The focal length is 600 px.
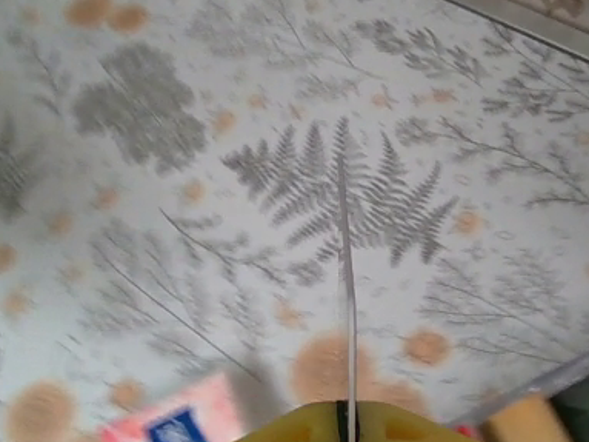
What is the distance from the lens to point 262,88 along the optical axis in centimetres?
43.6

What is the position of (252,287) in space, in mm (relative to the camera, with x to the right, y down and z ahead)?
(-25, 40, 370)

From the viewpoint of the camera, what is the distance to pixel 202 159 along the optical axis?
16.49 inches

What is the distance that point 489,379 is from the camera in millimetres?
319

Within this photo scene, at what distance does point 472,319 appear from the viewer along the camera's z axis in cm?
33.5

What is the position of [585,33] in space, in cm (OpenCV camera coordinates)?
(20.5, -13.2, 40.4)

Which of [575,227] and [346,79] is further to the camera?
[346,79]

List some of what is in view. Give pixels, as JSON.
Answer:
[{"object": "thin credit card", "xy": [348, 276]}]

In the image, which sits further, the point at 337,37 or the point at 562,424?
the point at 337,37

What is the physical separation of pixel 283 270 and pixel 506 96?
0.620 feet

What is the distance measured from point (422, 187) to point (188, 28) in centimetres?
23.2

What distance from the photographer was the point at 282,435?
0.264 feet

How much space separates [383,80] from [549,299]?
0.187 meters

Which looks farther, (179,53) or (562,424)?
(179,53)

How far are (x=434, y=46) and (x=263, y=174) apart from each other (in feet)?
0.505

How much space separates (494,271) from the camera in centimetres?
34.4

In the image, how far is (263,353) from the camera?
35.1 centimetres

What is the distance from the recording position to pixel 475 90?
400 mm
